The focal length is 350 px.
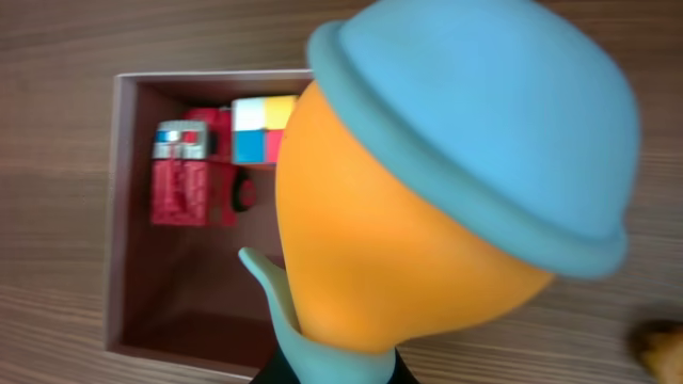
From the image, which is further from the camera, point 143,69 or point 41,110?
point 41,110

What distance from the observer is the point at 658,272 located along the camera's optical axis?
0.25 m

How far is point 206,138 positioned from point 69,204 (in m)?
0.21

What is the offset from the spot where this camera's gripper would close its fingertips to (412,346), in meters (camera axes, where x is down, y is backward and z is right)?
(0.093, -0.189, 0.061)

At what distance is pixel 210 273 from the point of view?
0.31 meters

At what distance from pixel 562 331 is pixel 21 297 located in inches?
20.06

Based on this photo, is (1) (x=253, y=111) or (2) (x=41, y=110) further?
(2) (x=41, y=110)

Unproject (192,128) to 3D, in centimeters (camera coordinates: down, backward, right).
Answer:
(-4.4, -24.2, -10.2)

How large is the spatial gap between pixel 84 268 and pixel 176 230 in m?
0.14

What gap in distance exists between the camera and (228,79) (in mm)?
229

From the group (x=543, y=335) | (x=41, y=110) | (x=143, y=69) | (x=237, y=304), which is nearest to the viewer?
(x=543, y=335)

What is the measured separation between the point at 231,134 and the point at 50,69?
254 millimetres

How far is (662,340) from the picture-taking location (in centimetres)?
24.4

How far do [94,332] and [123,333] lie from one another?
0.487 feet

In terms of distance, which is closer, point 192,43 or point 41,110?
point 192,43

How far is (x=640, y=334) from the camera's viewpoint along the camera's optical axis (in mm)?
253

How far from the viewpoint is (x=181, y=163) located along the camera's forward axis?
0.805ft

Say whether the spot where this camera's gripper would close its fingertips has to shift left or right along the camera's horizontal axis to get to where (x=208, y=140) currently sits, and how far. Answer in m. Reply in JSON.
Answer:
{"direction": "left", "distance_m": 0.092}

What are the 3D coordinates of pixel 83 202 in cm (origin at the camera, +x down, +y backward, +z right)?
(1.1, -34.5, -25.6)

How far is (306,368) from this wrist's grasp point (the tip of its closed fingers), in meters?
0.04

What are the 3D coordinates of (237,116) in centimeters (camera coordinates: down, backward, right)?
(-5.5, -25.6, -7.5)

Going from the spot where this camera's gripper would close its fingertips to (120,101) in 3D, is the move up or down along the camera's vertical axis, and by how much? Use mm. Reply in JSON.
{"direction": "up", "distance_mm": 94}

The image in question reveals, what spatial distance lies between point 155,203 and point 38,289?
228mm

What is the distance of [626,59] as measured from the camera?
0.26 metres

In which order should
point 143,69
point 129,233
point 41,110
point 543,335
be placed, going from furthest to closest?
point 41,110
point 143,69
point 543,335
point 129,233

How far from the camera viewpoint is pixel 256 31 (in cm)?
31.5

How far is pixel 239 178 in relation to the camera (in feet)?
0.93
